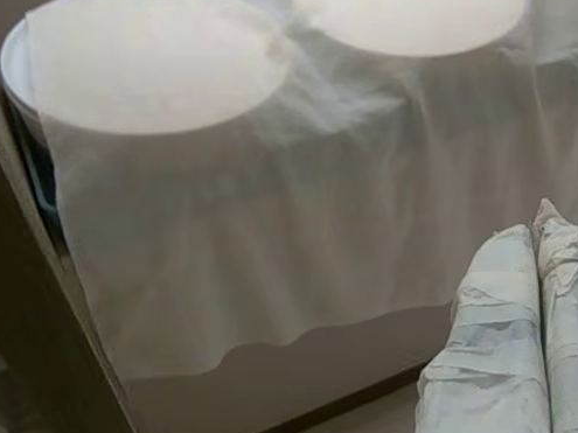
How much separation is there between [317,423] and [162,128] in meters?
0.512

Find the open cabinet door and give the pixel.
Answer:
(28, 329)

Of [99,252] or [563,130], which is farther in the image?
[563,130]

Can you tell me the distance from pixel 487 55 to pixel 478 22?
4.7 cm

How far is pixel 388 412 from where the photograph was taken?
1029mm

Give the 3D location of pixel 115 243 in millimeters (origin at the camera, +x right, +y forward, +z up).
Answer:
(-146, 715, -26)

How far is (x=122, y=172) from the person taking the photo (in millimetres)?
693

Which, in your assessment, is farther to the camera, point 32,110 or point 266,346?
point 266,346

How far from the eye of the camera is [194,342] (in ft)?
2.631

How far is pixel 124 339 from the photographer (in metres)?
0.771

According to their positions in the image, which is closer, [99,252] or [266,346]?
[99,252]

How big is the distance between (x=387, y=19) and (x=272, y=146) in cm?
19.6

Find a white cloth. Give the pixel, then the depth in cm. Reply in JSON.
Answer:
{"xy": [380, 155], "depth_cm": 75.1}

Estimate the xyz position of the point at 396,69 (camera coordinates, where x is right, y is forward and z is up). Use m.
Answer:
(0.107, 0.749, 0.143)

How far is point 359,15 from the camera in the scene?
0.800 metres

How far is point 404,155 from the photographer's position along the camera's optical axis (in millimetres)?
760

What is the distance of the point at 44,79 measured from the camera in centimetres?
73.7

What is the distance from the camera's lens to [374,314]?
88.6 cm

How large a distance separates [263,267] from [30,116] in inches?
9.46
